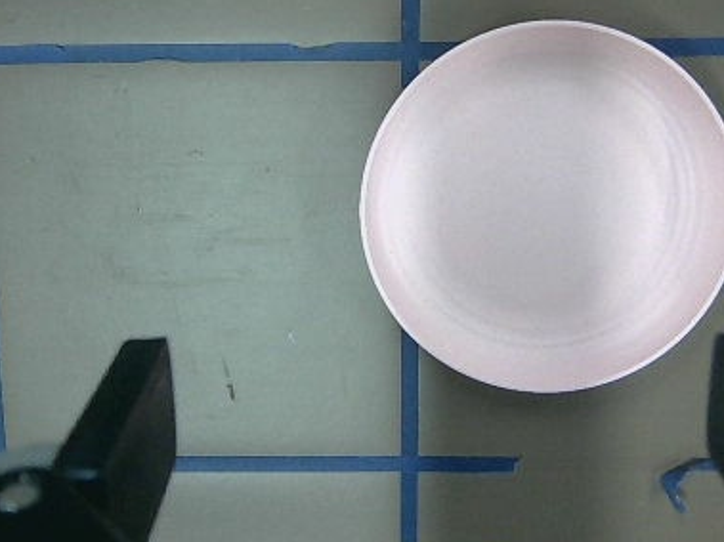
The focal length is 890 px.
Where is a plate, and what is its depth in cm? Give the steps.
Position in the image: (553, 193)
Endpoints: (550, 21), (550, 392)
Apparent size = 392 − 21 = 371 px
True size ≈ 19.6 cm
Distance = focal length × true size / apparent size = 890 × 19.6 / 371 = 47.0 cm
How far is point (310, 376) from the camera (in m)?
0.50
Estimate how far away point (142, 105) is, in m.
0.48
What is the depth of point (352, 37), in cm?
47.2
